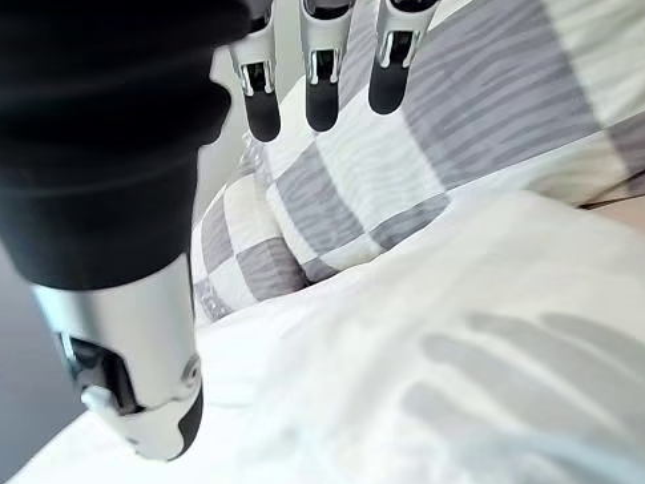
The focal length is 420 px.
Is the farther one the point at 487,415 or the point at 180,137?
the point at 487,415

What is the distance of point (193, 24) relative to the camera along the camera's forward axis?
51 mm

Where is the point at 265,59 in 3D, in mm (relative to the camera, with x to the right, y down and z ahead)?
(-23, -71, 164)

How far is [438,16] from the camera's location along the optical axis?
0.397m

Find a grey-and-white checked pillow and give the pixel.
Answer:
[495,88]

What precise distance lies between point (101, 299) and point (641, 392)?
0.225m

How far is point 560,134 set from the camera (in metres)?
0.369

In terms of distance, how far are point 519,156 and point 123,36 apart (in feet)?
1.313

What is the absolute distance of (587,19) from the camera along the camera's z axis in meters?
0.342

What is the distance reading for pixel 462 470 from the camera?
0.207 metres

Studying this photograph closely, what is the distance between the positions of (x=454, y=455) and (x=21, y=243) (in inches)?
8.56

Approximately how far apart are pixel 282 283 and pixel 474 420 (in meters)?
0.568

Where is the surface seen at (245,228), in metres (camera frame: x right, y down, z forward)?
(-0.149, -0.027, 0.794)

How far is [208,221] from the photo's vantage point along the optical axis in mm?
887

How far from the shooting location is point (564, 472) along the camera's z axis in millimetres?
185

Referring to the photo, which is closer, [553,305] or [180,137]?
[180,137]

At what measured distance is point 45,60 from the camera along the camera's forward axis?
0.140 ft

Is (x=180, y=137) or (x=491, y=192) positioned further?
(x=491, y=192)
